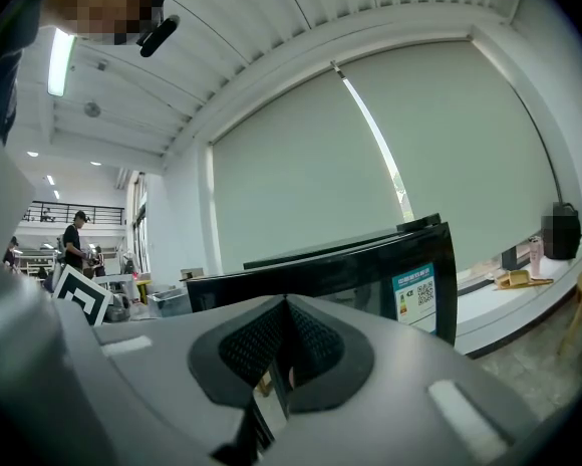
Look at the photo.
What's the z-distance of point x=226, y=96 from the camera? Reply in plain English.
It's 1.14 metres away.
How far is point x=193, y=126 from where the picture was taken? Reply in plain English.
It's roughly 1.38 metres from the lens.
point x=238, y=166 or point x=323, y=172 nearer to camera
Reply in plain English.
Point x=323, y=172, it seems.
